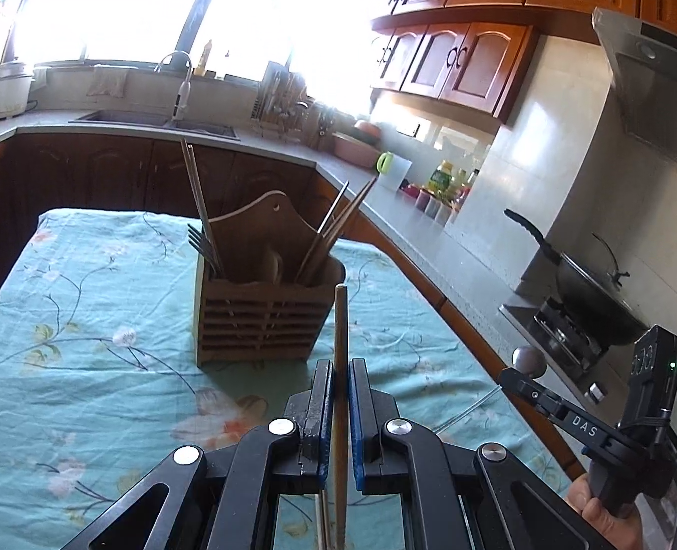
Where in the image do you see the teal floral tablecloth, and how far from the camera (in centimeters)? (77, 341), 24.6 cm
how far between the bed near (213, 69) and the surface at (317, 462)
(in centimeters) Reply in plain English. I can't find the bed in this picture.
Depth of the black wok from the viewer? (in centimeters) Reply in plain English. About 47.2 cm.
